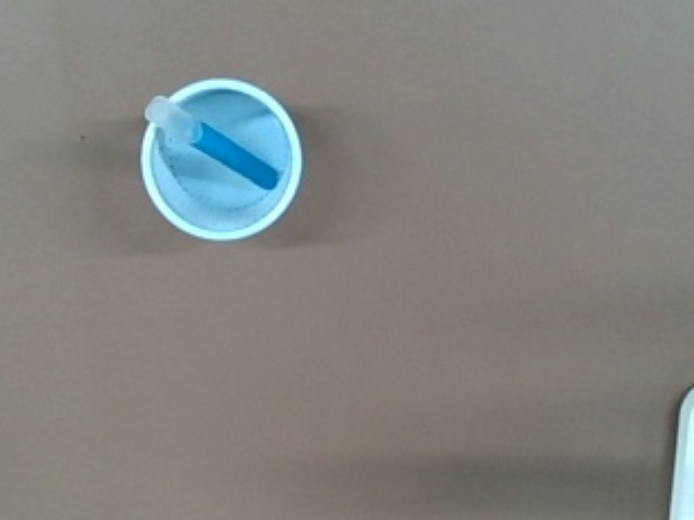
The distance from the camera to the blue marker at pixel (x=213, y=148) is 51.0 cm.
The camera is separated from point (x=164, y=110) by 47.1 cm.
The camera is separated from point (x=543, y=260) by 61.7 cm.
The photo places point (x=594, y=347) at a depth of 63.3 cm.
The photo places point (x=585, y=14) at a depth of 58.7 cm.
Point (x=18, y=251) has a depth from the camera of 57.9 cm.
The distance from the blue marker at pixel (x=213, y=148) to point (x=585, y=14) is 26.3 cm.
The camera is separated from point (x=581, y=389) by 63.9 cm.
